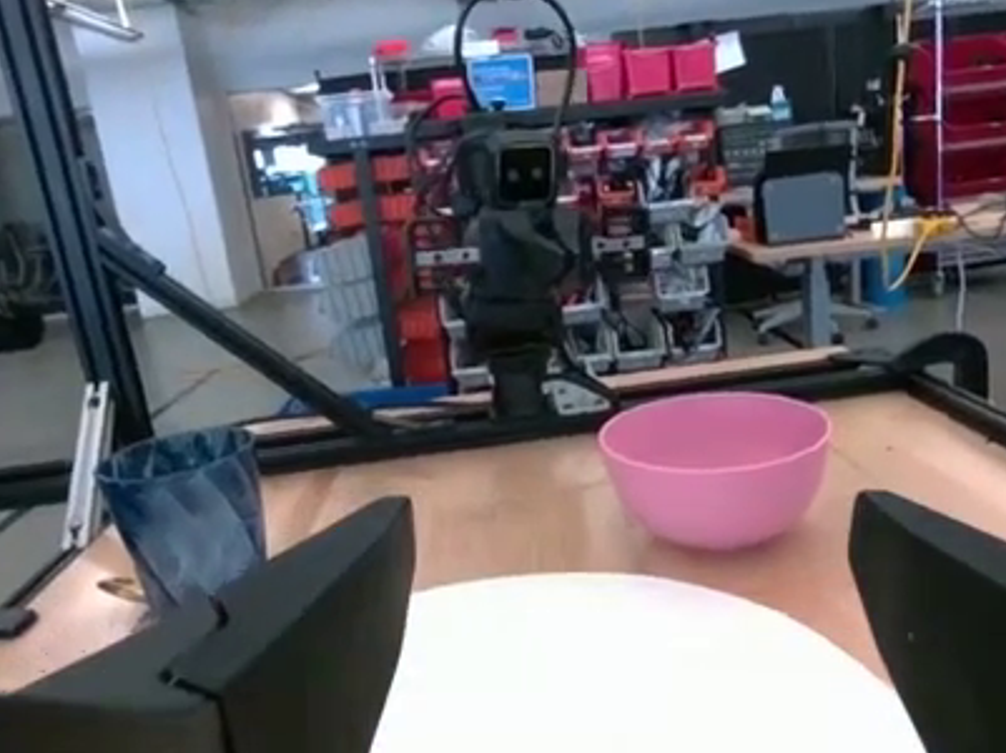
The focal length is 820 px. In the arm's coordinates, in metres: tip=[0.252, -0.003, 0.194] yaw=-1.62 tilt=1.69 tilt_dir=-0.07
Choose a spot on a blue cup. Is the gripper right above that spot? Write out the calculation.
Blue cup: pixel (176, 483)
Where the gripper would land: below the image
Gap right in the image ≈ -0.229 m
Gap up in the image ≈ 0.321 m
Image right, in the arm's axes = (cos(yaw), sin(yaw)) = (cos(-1.62), sin(-1.62)) = (-0.049, -0.999)
Image up, in the arm's axes = (-sin(yaw), cos(yaw)) = (0.999, -0.049)
Move = gap right × image right + gap up × image up = -0.229 × (-0.049, -0.999) + 0.321 × (0.999, -0.049) = (0.332, 0.213) m
Target = tip + move = (0.252, -0.003) + (0.332, 0.213) = (0.584, 0.210) m
Distance to move = √(0.332² + 0.213²) = 0.394 m
Lined up (within 0.02 m)? 0.394 ≥ 0.02, so no
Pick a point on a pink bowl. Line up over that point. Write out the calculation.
Pink bowl: pixel (733, 490)
Where the gripper would land: below the image
Gap right in the image ≈ 0.078 m
Gap up in the image ≈ 0.337 m
Image right, in the arm's axes = (cos(yaw), sin(yaw)) = (cos(-1.62), sin(-1.62)) = (-0.049, -0.999)
Image up, in the arm's axes = (-sin(yaw), cos(yaw)) = (0.999, -0.049)
Move = gap right × image right + gap up × image up = 0.078 × (-0.049, -0.999) + 0.337 × (0.999, -0.049) = (0.333, -0.094) m
Target = tip + move = (0.252, -0.003) + (0.333, -0.094) = (0.585, -0.097) m
Distance to move = √(0.333² + (-0.094)²) = 0.346 m
Lined up to begin with (within 0.02 m)? 0.346 ≥ 0.02, so no
